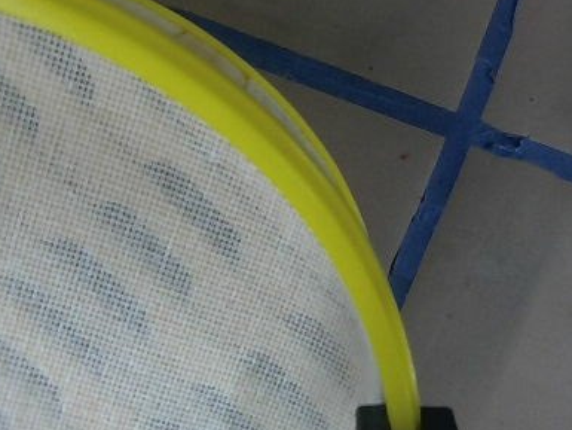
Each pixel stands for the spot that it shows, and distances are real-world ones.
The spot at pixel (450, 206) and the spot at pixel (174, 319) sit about 13.2 centimetres from each other.
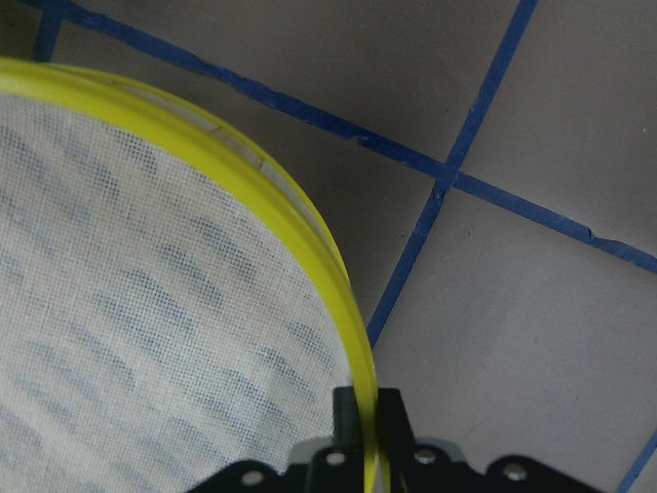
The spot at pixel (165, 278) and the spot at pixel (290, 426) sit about 6.9 centimetres from each other.
